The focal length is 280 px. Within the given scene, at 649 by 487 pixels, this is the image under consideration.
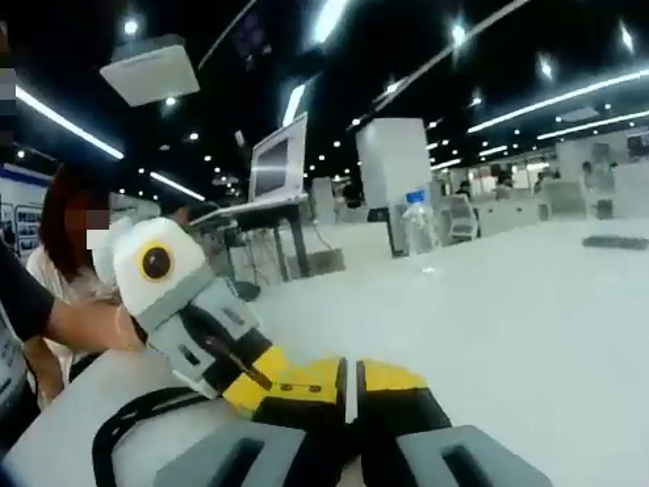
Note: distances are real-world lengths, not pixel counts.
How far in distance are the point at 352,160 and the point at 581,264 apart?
5293 millimetres

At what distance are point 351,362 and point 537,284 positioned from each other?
25.1cm

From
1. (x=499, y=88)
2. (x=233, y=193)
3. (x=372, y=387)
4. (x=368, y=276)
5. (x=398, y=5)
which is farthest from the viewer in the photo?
(x=233, y=193)

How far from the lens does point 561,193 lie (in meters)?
1.597

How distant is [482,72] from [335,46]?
233.5 centimetres

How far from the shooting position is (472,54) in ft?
9.021

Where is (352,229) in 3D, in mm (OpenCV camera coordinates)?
(215, -110, 2107)

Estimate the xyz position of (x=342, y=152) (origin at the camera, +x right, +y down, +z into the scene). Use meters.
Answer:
(0.327, -1.774, 5.248)

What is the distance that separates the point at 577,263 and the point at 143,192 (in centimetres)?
663.5

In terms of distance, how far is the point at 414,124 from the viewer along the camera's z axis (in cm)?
459.3

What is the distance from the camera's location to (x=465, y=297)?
0.992 ft

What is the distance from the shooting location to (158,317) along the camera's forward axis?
176 millimetres

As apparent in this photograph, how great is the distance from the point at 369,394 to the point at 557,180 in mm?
2431

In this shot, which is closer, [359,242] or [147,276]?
[147,276]

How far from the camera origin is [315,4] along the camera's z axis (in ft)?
5.991

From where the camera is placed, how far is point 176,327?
179 millimetres

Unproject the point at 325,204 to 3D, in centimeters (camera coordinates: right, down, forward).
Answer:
(1.0, -77.9, 548.4)

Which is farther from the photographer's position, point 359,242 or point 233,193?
point 233,193

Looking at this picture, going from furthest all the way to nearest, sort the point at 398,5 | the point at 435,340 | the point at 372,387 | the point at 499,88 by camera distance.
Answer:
the point at 499,88 → the point at 398,5 → the point at 435,340 → the point at 372,387

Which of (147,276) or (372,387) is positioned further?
(147,276)

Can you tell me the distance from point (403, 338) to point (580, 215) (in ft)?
7.440

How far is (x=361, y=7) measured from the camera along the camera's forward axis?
6.577 feet

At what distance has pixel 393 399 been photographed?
0.073 metres
